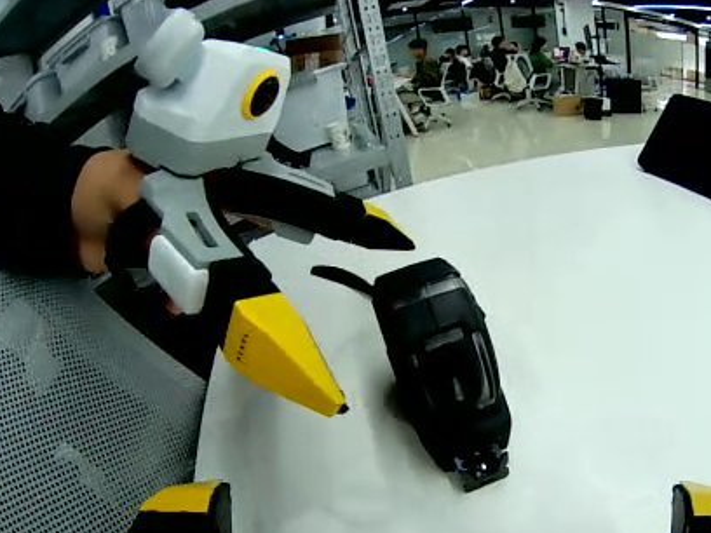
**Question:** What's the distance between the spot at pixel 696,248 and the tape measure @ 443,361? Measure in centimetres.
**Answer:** 30 centimetres

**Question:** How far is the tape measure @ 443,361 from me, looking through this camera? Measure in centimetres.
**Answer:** 14 centimetres

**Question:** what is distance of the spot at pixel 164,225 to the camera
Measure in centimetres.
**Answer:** 13 centimetres

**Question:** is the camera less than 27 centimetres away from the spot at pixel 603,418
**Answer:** yes

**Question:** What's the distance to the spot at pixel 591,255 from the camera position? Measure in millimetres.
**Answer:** 273 millimetres

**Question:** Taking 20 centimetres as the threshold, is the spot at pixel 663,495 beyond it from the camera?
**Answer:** no

